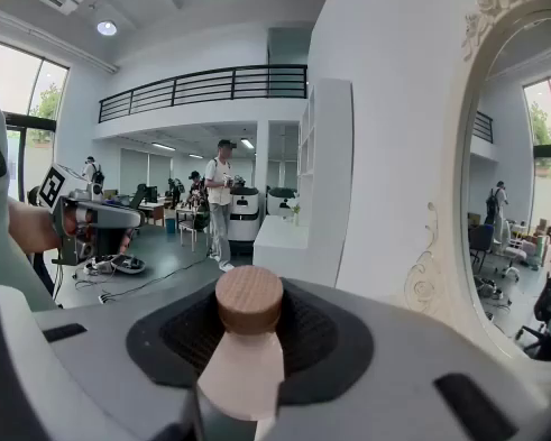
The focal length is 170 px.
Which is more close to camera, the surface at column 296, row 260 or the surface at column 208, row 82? The surface at column 296, row 260
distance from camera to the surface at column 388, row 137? About 0.64 m
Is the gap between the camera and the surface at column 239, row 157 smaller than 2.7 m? Nope
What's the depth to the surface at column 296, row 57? About 3.26 m
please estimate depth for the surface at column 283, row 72 About 2.87 m
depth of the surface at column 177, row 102 About 3.01 m
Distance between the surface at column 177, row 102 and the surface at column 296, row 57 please About 3.28 m
